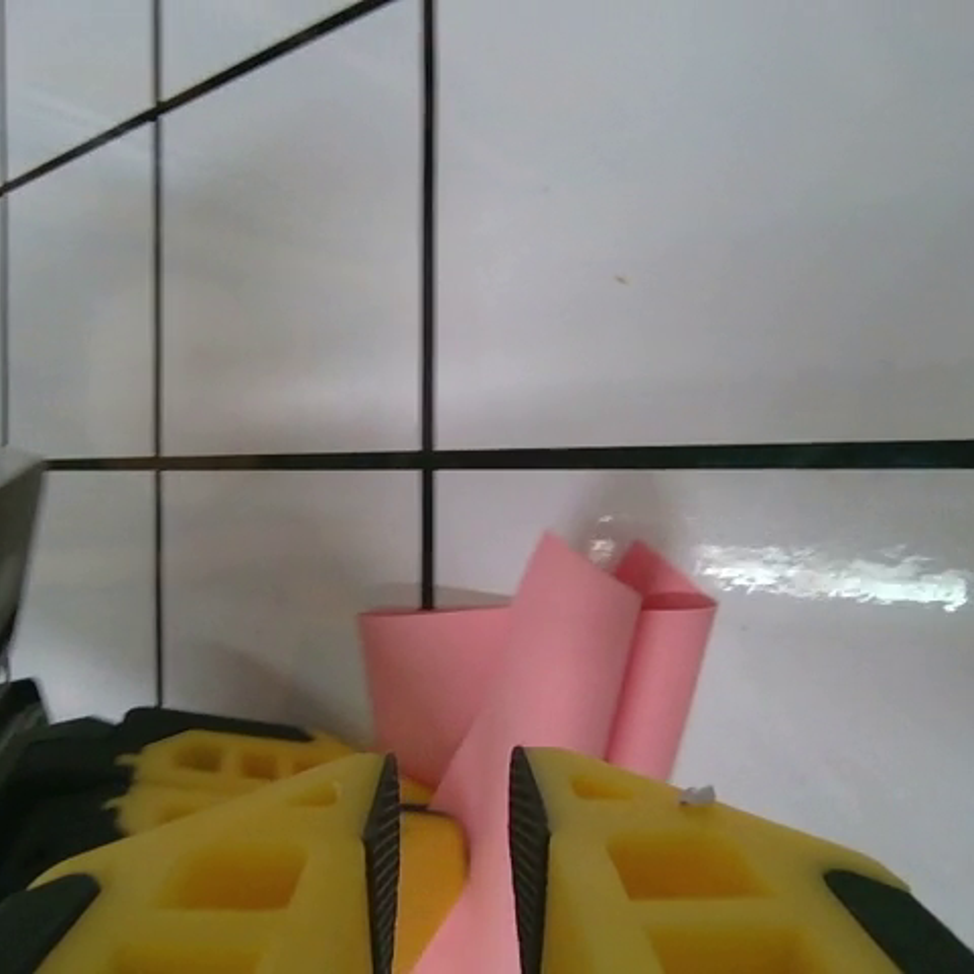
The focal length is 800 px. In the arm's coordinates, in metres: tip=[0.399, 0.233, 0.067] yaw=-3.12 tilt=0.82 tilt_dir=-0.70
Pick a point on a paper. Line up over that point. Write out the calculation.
Paper: at (540, 672)
Where the gripper would land: (656, 706)
Offset right in the picture ~ -0.020 m
Offset up in the picture ~ 0.004 m
Picture right, in the arm's axes = (cos(yaw), sin(yaw)) = (cos(-3.12), sin(-3.12)) = (-1.000, -0.022)
Picture up, in the arm's axes = (-sin(yaw), cos(yaw)) = (0.022, -1.000)
Move = offset right * picture right + offset up * picture up = -0.020 * (-1.000, -0.022) + 0.004 * (0.022, -1.000) = (0.020, -0.004) m
New position = tip + move = (0.399, 0.233) + (0.020, -0.004) = (0.419, 0.229) m
Distance to move = sqrt(0.020**2 + (-0.004)**2) = 0.02040 m
Lined up to begin with (within 0.02 m)? 0.02040 >= 0.02, so no
